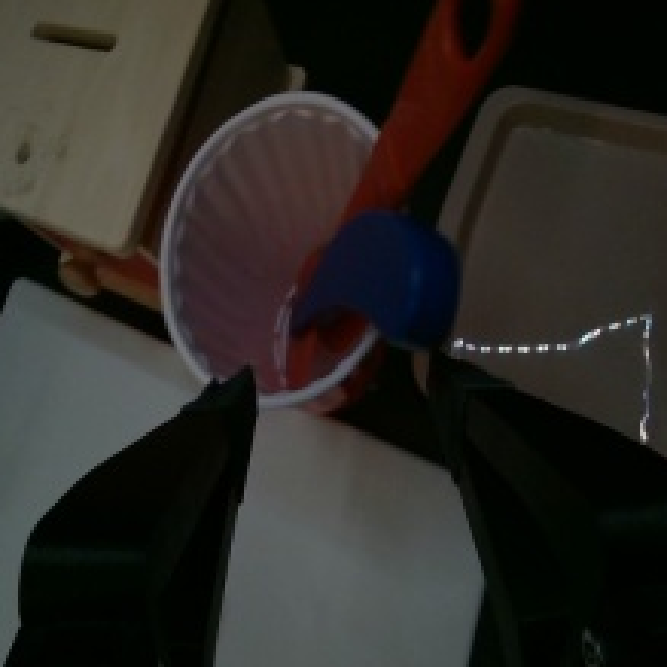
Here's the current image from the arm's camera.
From the red knife at (x=446, y=74) to the blue knife at (x=388, y=275) it is 44 mm.
The camera depth at the cup at (x=269, y=229) is 241 mm.
The red knife at (x=446, y=74) lies at roughly 131 mm from the camera.
Relative to the camera, the blue knife at (x=388, y=275) sits at a depth of 132 mm.
Between point (x=211, y=528) and point (x=293, y=571), the one more in the foreground is point (x=211, y=528).
Point (x=491, y=339) has a depth from the camera of 264 mm.
In the real scene, the cup at (x=269, y=229) and point (x=491, y=339) are separated by 129 mm, point to point.
